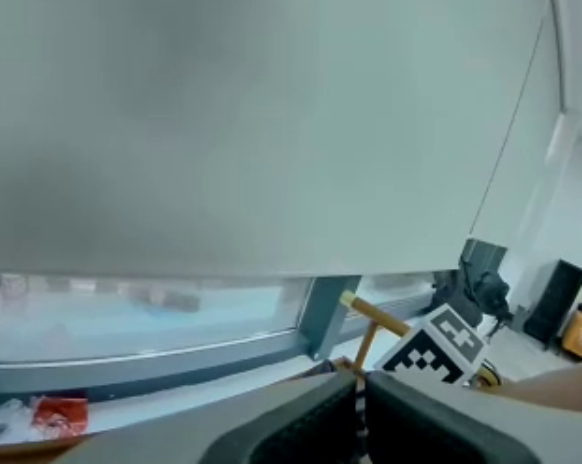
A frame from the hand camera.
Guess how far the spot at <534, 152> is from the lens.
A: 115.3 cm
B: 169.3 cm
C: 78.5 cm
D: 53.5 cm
B
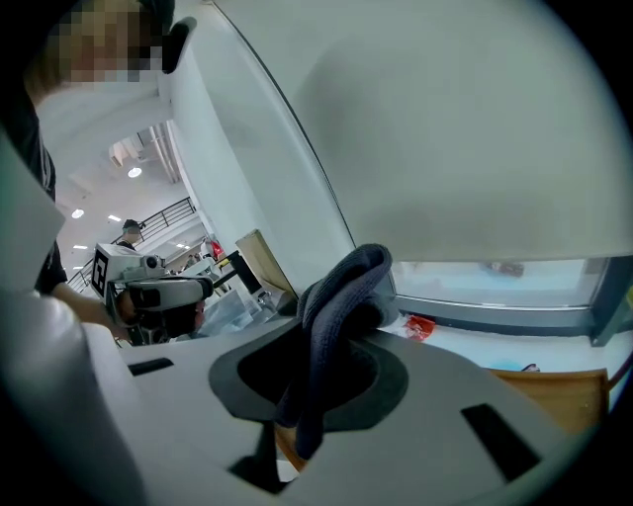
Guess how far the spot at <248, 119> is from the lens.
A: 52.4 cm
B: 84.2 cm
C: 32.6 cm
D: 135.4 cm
C
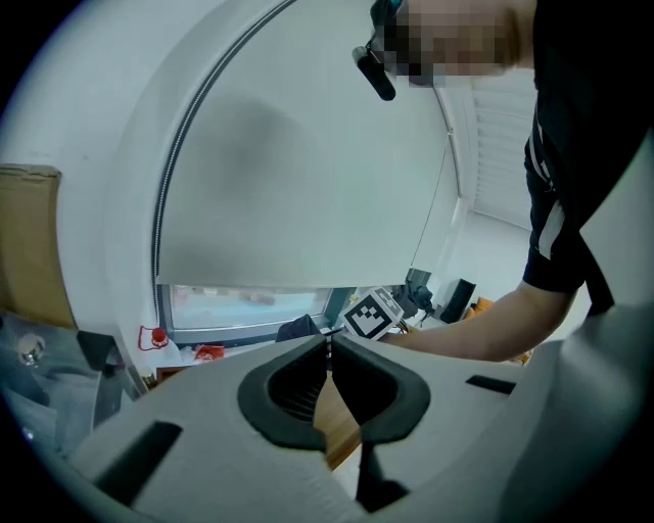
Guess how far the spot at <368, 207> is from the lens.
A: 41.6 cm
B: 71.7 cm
B
